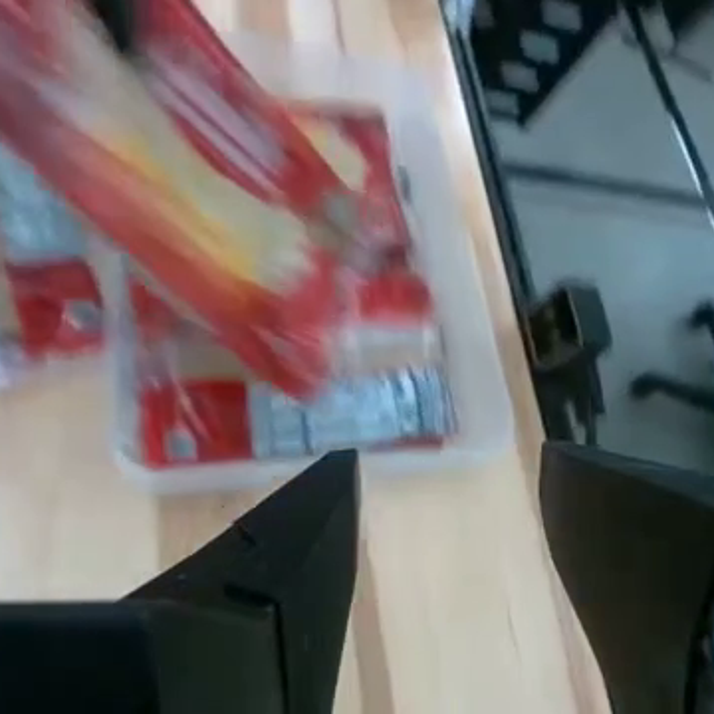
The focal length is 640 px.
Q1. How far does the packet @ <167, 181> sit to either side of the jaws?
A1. left: 87 mm

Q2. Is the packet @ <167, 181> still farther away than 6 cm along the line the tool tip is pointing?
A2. yes

